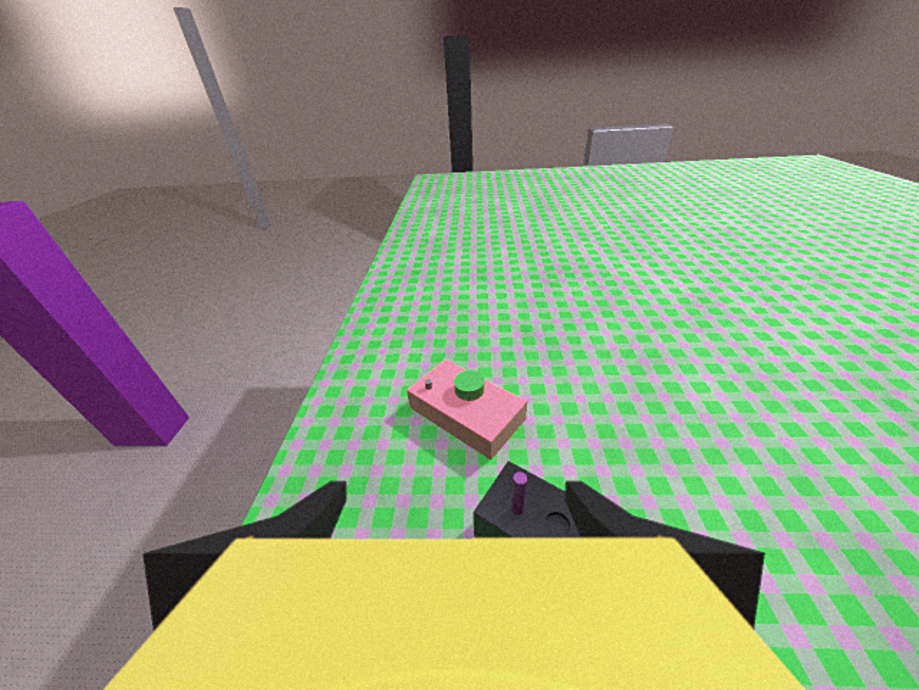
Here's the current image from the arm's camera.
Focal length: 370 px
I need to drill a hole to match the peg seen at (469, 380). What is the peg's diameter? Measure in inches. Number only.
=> 1.0
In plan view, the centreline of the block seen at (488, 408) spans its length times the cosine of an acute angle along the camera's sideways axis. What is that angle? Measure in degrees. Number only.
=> 40
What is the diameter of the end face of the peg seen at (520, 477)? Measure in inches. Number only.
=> 0.3
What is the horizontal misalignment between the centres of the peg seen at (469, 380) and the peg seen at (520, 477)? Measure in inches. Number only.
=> 4.5
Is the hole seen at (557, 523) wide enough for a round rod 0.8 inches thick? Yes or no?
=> no
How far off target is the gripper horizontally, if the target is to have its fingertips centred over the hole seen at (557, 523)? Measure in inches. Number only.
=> 2.2
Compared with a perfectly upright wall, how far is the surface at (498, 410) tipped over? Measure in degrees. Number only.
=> 90
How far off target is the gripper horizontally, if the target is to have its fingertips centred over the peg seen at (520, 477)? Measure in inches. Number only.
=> 1.8
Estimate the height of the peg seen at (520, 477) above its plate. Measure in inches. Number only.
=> 1.2
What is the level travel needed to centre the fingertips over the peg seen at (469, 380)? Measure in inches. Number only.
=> 5.7
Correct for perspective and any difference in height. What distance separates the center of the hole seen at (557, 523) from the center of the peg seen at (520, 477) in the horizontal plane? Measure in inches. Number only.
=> 0.9
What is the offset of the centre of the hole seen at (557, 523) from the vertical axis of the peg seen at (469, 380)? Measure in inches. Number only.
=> 5.1
